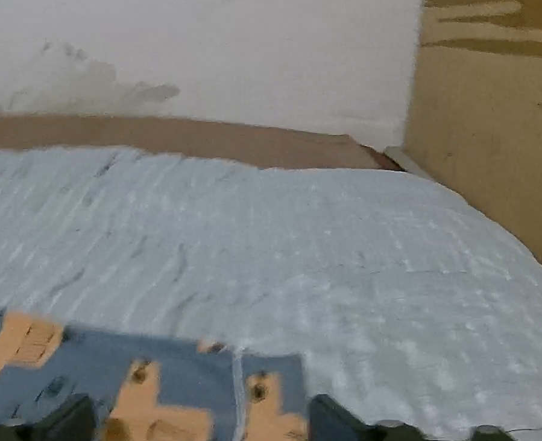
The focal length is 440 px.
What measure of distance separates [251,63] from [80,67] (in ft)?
1.810

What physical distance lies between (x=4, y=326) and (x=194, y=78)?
125.1 cm

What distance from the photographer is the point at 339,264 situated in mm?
381

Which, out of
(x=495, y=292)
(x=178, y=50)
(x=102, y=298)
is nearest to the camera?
(x=102, y=298)

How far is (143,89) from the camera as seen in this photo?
1372mm

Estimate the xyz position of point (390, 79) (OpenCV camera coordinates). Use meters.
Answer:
(0.387, -0.452, 1.362)

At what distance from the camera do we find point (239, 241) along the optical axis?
40.1 cm

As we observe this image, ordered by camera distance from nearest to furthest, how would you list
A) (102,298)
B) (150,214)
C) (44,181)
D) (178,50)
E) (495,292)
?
1. (102,298)
2. (495,292)
3. (150,214)
4. (44,181)
5. (178,50)

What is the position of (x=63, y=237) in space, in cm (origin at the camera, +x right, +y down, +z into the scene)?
(-17.6, 1.2, 36.1)

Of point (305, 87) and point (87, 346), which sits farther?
point (305, 87)

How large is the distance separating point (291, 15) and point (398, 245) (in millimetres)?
1088

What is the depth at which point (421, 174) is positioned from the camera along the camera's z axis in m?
1.095

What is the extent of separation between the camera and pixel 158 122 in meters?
1.297

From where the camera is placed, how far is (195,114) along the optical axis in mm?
1405

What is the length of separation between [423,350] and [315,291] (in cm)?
9.5

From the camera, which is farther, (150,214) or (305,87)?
(305,87)

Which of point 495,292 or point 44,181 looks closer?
point 495,292

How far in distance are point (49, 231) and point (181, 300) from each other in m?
0.165

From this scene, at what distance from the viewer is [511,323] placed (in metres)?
0.307

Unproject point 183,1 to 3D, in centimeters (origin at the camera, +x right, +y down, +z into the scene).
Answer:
(-24.2, -68.9, 127.7)

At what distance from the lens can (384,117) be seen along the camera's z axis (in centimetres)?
140.3

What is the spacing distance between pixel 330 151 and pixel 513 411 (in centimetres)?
96.6

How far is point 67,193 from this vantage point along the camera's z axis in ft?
1.476
